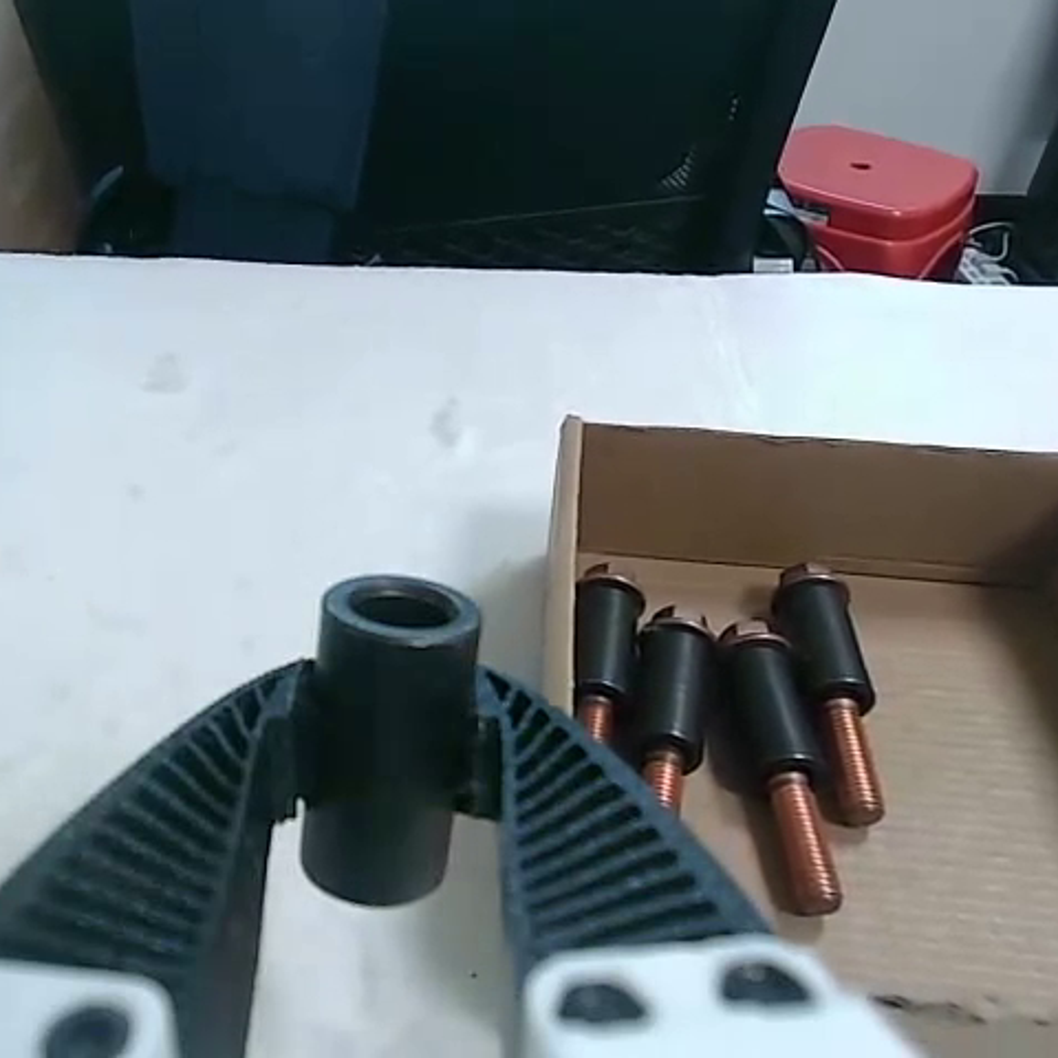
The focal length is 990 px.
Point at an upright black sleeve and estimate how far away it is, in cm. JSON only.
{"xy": [391, 660], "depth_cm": 12.1}
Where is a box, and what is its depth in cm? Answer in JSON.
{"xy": [805, 494], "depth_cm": 27.7}
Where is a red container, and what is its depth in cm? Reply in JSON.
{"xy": [882, 190], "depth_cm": 124.5}
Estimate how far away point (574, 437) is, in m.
0.260
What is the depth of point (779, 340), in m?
0.397
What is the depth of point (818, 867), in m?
0.211
